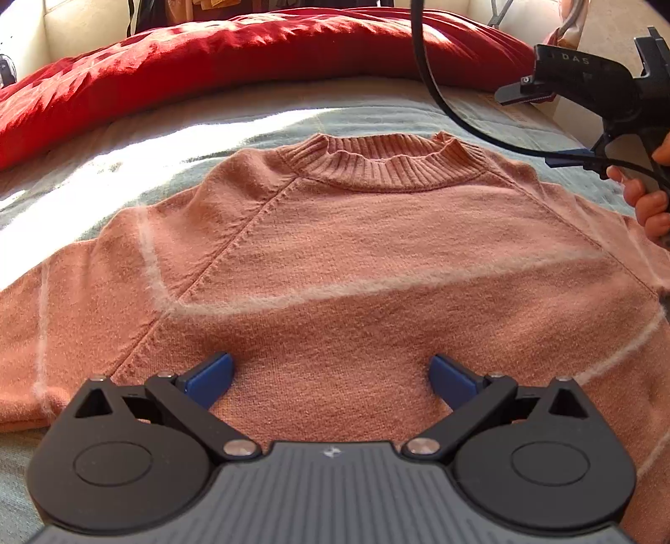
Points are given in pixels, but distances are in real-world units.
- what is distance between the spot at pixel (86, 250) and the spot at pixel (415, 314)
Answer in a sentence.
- The spot at pixel (415, 314) lies at a distance from the spot at pixel (86, 250) of about 9.6 inches.
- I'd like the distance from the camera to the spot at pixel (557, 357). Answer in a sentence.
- From where the picture was taken, the spot at pixel (557, 357) is about 5.8 inches away.
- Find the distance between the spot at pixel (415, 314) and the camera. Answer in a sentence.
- From where the picture was taken, the spot at pixel (415, 314) is about 6.4 inches away.
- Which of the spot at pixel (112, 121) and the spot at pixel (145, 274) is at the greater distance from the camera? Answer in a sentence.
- Depth comparison of the spot at pixel (112, 121) and the spot at pixel (145, 274): the farther is the spot at pixel (112, 121).
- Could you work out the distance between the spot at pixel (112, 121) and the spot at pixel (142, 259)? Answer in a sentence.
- Going straight from the spot at pixel (112, 121) to the spot at pixel (142, 259) covers 14.8 inches.
